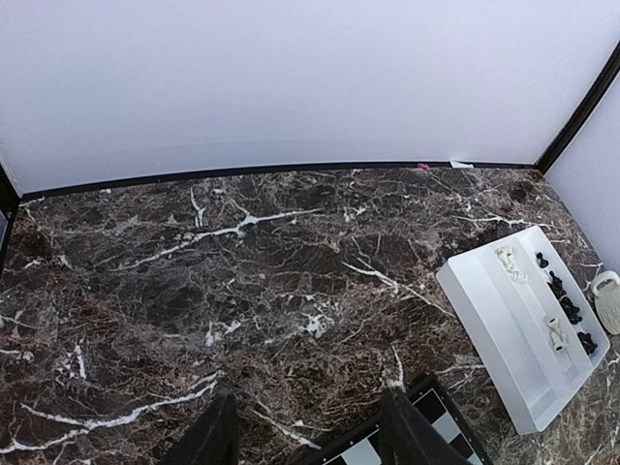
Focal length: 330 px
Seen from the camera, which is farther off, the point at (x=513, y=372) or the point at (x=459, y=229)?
The point at (x=459, y=229)

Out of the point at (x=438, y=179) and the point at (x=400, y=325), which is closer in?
The point at (x=400, y=325)

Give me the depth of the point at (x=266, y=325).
35.4cm

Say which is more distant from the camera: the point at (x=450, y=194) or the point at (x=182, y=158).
The point at (x=450, y=194)

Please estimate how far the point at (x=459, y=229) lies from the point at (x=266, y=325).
34.8cm

